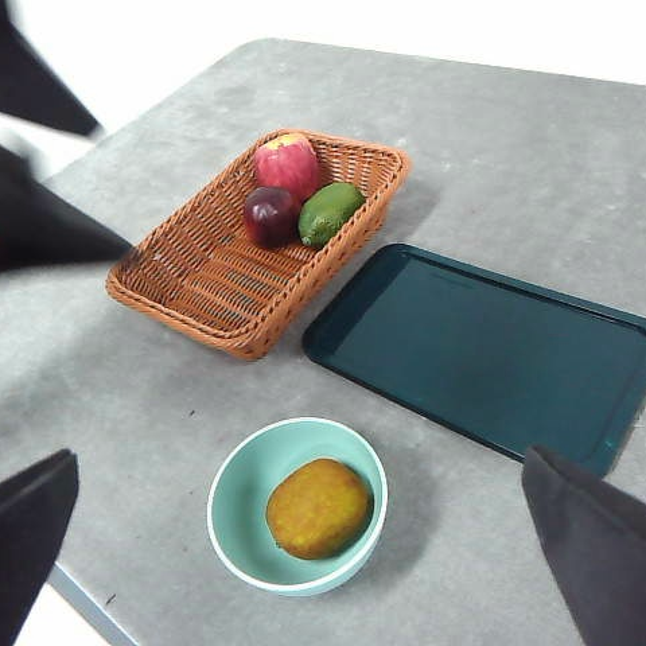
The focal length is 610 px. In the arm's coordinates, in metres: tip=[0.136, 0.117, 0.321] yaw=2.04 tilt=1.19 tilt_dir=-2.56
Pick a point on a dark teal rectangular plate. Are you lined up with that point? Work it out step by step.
Dark teal rectangular plate: at (486, 351)
Where the gripper would land, going straight down: below the image
Offset right in the image ≈ 0.086 m
Offset up in the image ≈ 0.277 m
Image right, in the arm's axes = (cos(yaw), sin(yaw)) = (cos(2.04), sin(2.04)) = (-0.452, 0.892)
Image up, in the arm's axes = (-sin(yaw), cos(yaw)) = (-0.892, -0.452)
Move = offset right × image right + offset up × image up = 0.086 × (-0.452, 0.892) + 0.277 × (-0.892, -0.452) = (-0.286, -0.048) m
New position = tip + move = (0.136, 0.117) + (-0.286, -0.048) = (-0.150, 0.069) m
Length of the move = √((-0.286)² + (-0.048)²) = 0.290 m
Lined up (within 0.02 m)? 0.290 ≥ 0.02, so no
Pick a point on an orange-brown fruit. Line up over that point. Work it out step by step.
Orange-brown fruit: at (318, 508)
Where the gripper would land, going straight down: below the image
Offset right in the image ≈ -0.052 m
Offset up in the image ≈ 0.135 m
Image right, in the arm's axes = (cos(yaw), sin(yaw)) = (cos(2.04), sin(2.04)) = (-0.452, 0.892)
Image up, in the arm's axes = (-sin(yaw), cos(yaw)) = (-0.892, -0.452)
Move = offset right × image right + offset up × image up = -0.052 × (-0.452, 0.892) + 0.135 × (-0.892, -0.452) = (-0.097, -0.107) m
New position = tip + move = (0.136, 0.117) + (-0.097, -0.107) = (0.039, 0.010) m
Length of the move = √((-0.097)² + (-0.107)²) = 0.144 m
Lined up already (within 0.02 m)? 0.144 ≥ 0.02, so no
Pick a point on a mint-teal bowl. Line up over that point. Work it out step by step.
Mint-teal bowl: at (246, 474)
Where the gripper would land, going straight down: below the image
Offset right in the image ≈ -0.106 m
Offset up in the image ≈ 0.173 m
Image right, in the arm's axes = (cos(yaw), sin(yaw)) = (cos(2.04), sin(2.04)) = (-0.452, 0.892)
Image up, in the arm's axes = (-sin(yaw), cos(yaw)) = (-0.892, -0.452)
Move = offset right × image right + offset up × image up = -0.106 × (-0.452, 0.892) + 0.173 × (-0.892, -0.452) = (-0.106, -0.173) m
New position = tip + move = (0.136, 0.117) + (-0.106, -0.173) = (0.030, -0.056) m
Length of the move = √((-0.106)² + (-0.173)²) = 0.203 m
Lined up already (within 0.02 m)? 0.203 ≥ 0.02, so no
